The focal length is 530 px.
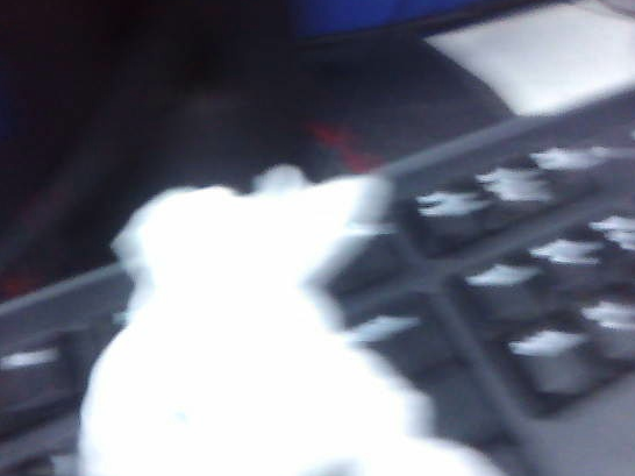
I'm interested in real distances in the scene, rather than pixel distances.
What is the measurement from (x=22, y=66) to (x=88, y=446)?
0.08m

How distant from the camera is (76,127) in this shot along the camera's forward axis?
0.12 metres

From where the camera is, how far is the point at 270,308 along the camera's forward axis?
0.10m

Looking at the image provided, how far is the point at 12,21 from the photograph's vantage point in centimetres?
10.1

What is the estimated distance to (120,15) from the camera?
0.346 ft

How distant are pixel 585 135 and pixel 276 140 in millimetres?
85

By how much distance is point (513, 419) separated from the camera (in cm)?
10.5

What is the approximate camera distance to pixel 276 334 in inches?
3.60

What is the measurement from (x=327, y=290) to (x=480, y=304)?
0.04 metres

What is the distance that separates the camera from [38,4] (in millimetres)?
100

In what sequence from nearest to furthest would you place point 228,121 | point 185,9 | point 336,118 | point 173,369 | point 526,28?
1. point 173,369
2. point 185,9
3. point 228,121
4. point 336,118
5. point 526,28

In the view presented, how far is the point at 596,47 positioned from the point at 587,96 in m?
0.03

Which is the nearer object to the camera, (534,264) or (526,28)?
(534,264)

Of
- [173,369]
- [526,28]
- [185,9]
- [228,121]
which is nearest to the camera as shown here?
[173,369]

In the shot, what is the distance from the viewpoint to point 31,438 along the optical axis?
0.10 m

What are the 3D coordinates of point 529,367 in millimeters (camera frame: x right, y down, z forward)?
(44, 27, 111)

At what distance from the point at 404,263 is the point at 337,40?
14.8cm

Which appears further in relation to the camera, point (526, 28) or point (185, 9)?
point (526, 28)

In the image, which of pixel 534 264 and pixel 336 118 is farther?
pixel 336 118

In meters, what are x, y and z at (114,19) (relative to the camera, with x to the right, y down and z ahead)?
(-0.040, -0.043, 0.106)

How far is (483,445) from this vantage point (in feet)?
0.34

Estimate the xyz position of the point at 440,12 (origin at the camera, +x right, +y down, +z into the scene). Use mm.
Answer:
(58, -107, 256)

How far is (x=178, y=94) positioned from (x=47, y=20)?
0.03 meters
